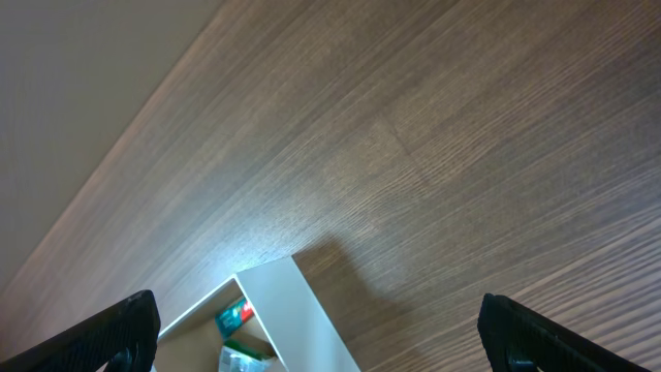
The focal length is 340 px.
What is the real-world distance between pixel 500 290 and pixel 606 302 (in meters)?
0.080

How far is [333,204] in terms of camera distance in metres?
0.393

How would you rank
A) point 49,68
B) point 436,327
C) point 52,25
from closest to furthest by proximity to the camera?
1. point 436,327
2. point 52,25
3. point 49,68

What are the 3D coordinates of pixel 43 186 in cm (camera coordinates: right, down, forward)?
(-49.3, 0.3, 57.7)

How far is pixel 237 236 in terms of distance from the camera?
45.5cm

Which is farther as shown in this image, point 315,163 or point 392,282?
point 315,163

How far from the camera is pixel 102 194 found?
1.935 ft

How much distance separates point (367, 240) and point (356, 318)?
0.090 meters

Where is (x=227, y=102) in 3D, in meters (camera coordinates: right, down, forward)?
(-0.139, -0.115, 0.467)

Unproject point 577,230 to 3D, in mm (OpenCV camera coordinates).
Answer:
(218, 40, 289)

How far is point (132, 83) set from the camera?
0.504 metres

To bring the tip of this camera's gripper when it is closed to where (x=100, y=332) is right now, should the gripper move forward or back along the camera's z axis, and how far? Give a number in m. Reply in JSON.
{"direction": "back", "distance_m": 0.025}

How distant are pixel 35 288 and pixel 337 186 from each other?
0.712 m

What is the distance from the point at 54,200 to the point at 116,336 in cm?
71.1

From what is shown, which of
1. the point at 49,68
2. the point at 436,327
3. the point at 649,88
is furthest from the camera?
the point at 49,68

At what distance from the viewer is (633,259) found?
0.895 ft

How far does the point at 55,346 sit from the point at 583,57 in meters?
0.384

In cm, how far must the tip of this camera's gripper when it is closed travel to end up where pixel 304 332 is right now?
27.6

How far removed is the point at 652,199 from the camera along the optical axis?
0.268 m

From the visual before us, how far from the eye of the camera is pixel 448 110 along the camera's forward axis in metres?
0.338

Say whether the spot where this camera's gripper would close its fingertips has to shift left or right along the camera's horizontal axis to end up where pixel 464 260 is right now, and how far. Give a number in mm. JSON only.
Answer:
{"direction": "right", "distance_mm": 135}

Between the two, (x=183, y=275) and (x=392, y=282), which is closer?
(x=392, y=282)

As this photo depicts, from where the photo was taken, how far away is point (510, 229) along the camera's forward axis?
31.2cm

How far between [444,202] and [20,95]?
0.540 meters

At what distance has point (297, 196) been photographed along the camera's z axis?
1.358 feet

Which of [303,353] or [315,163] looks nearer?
[303,353]

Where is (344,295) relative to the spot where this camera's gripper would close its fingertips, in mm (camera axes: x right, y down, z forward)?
(20, 91, 289)
